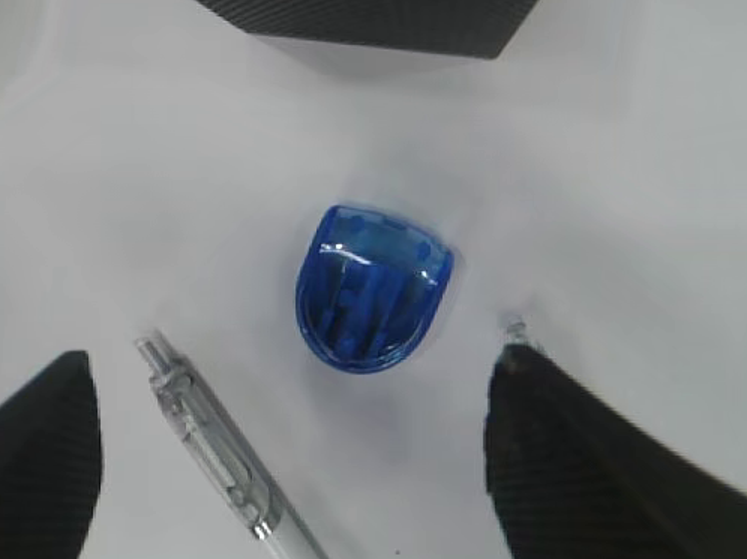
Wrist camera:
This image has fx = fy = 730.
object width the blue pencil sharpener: 3.6cm
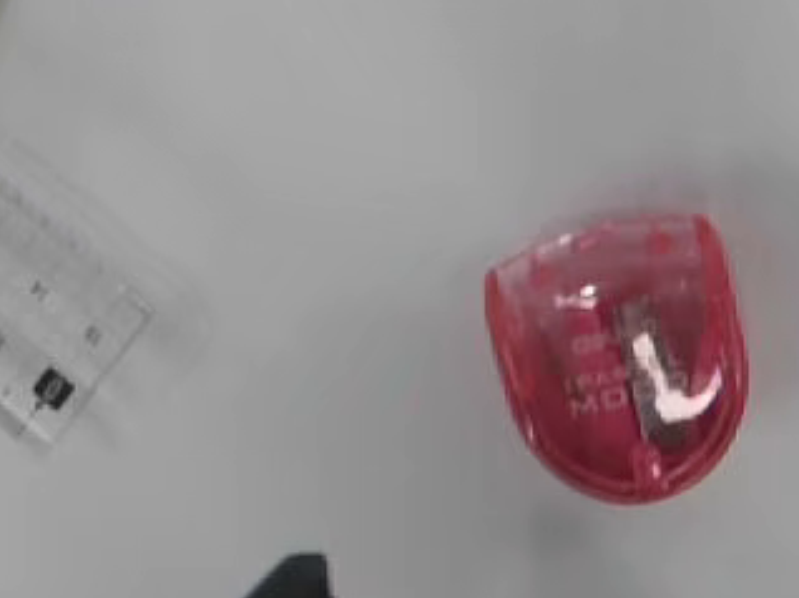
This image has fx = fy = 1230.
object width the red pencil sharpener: 3.6cm
